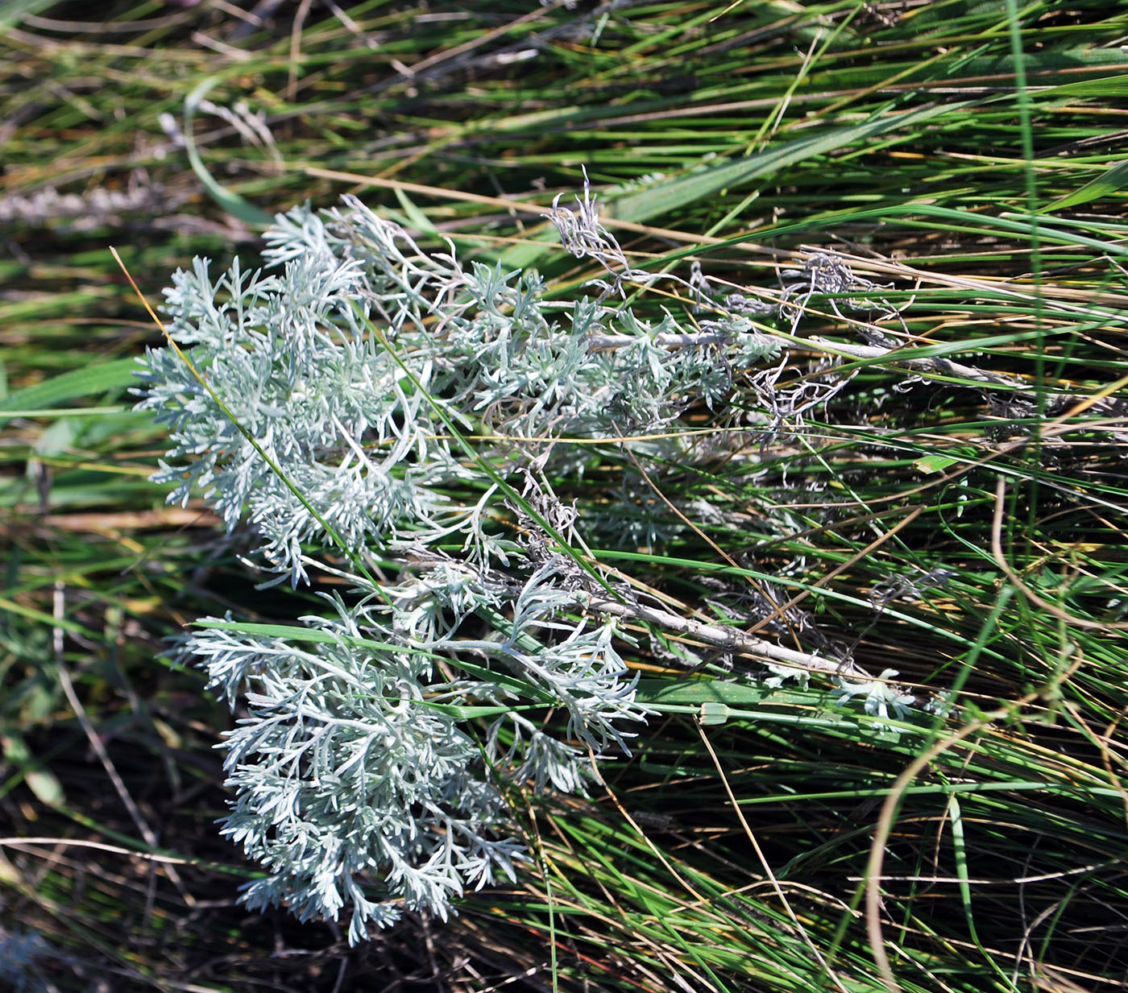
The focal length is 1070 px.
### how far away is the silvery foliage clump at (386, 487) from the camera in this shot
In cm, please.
Roughly 29.2 cm.

